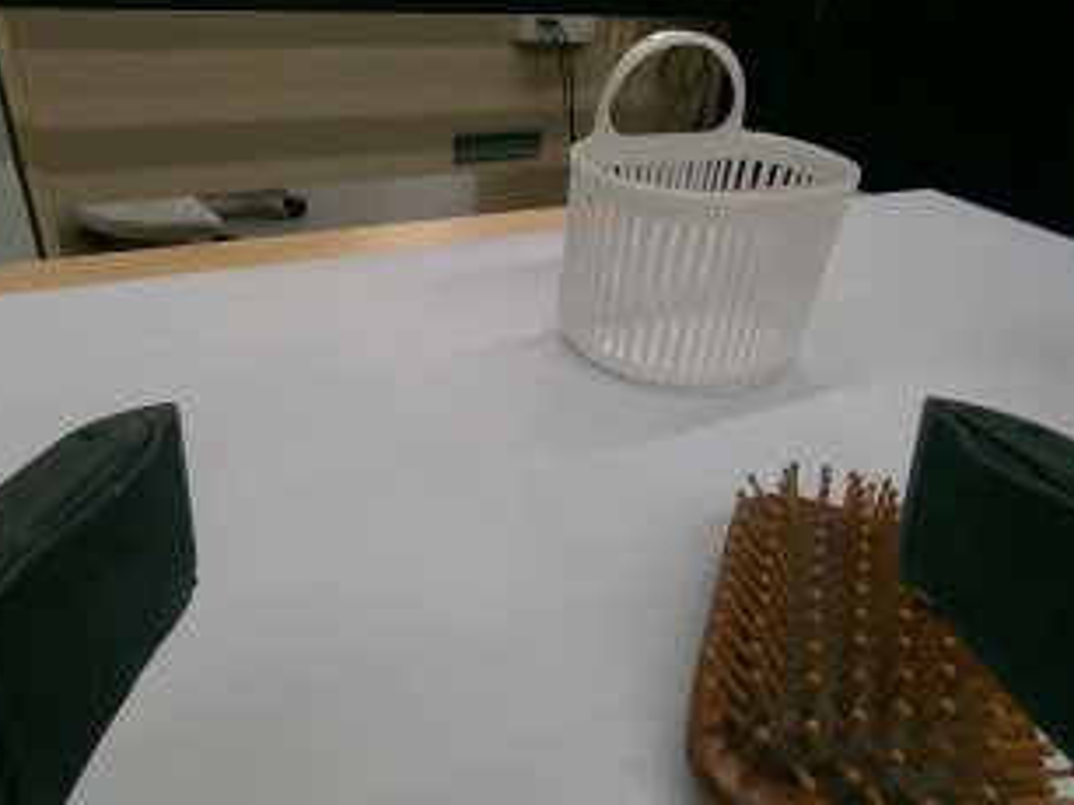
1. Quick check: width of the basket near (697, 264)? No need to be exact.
12 centimetres
